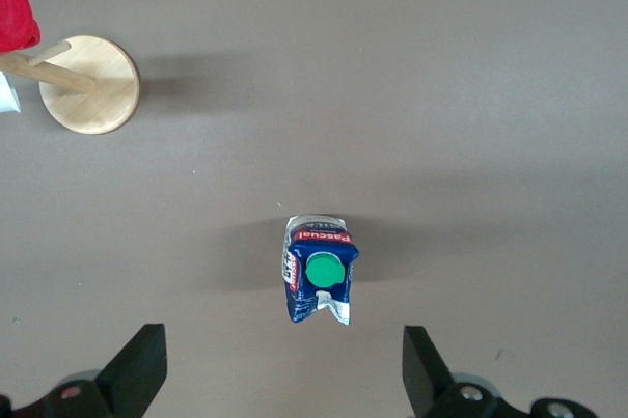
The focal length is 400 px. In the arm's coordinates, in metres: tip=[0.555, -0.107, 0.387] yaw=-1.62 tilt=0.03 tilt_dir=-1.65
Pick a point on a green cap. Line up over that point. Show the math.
Green cap: pixel (325, 271)
Where the gripper would land: (292, 242)
Offset right in the picture ≈ 0.030 m
Offset up in the picture ≈ -0.025 m
Picture right, in the arm's axes = (cos(yaw), sin(yaw)) = (cos(-1.62), sin(-1.62)) = (-0.049, -0.999)
Picture up, in the arm's axes = (-sin(yaw), cos(yaw)) = (0.999, -0.049)
Move = offset right · picture right + offset up · picture up = 0.030 · (-0.049, -0.999) + (-0.025) · (0.999, -0.049) = (-0.026, -0.029) m
Goal = tip + move = (0.555, -0.107) + (-0.026, -0.029) = (0.529, -0.136) m
Distance to move = √((-0.026)² + (-0.029)²) = 0.039 m
Already lined up (within 0.02 m)? 0.039 ≥ 0.02, so no
